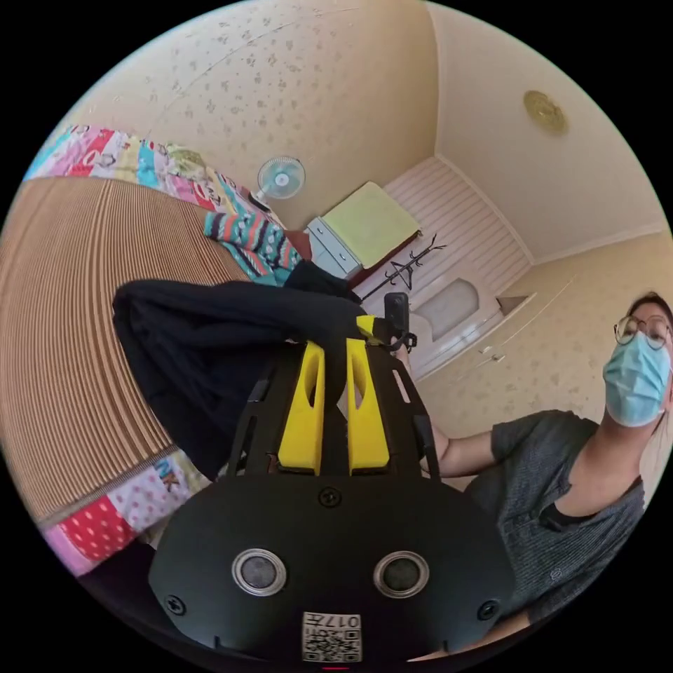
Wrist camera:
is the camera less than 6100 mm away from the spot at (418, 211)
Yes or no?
yes
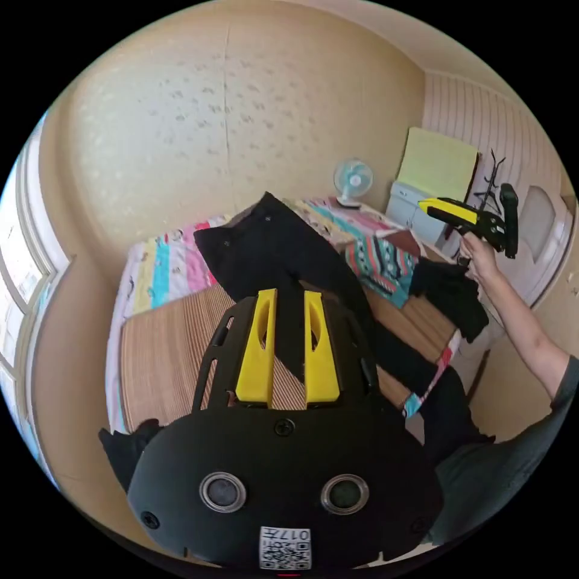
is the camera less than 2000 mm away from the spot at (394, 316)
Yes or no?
yes
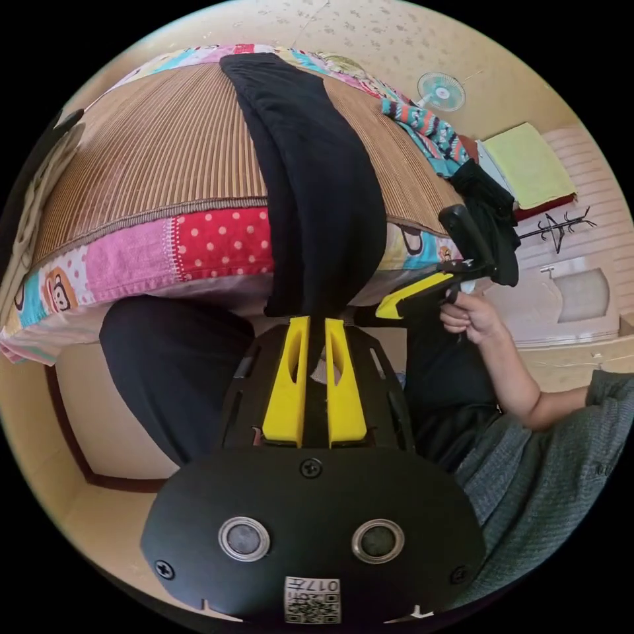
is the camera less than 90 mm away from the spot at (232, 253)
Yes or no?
no
